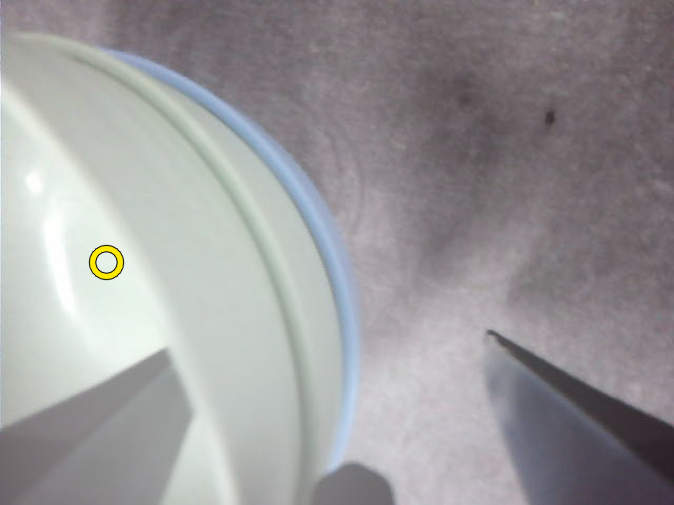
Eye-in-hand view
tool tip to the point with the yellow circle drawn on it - 8.6cm.
